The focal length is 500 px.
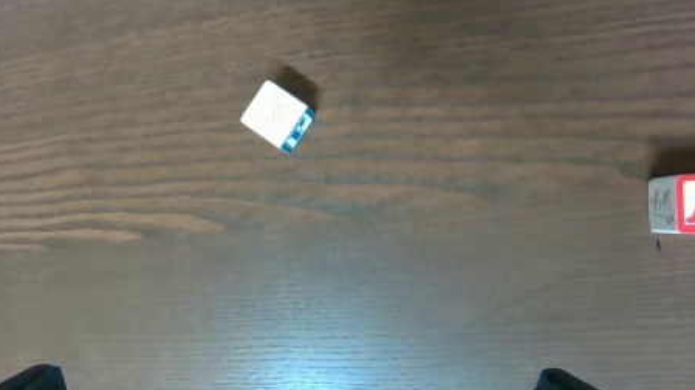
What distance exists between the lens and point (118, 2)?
0.343 metres

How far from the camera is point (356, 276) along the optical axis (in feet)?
1.044

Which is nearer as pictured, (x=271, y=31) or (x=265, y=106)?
(x=265, y=106)

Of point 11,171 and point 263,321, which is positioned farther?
point 11,171

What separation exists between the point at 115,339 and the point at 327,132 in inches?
8.10

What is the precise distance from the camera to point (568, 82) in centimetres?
31.1

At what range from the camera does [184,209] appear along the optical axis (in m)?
0.331

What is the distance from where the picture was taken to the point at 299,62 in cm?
32.8

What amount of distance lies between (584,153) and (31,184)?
36.9 centimetres

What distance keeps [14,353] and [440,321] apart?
0.305 metres

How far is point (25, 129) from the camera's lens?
0.347m

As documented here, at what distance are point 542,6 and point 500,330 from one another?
0.194m

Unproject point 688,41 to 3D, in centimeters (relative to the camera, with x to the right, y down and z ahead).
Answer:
(19.0, -8.6, 30.6)

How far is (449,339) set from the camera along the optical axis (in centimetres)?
31.1

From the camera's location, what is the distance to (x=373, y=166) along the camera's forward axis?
12.60 inches

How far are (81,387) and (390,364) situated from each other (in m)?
0.220

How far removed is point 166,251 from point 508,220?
0.725ft

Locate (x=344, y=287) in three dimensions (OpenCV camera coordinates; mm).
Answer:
(-3, 59, 319)

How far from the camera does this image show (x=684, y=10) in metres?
0.307

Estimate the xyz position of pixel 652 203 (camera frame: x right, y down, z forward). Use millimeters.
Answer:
(168, 5, 297)

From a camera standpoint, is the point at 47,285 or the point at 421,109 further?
the point at 47,285
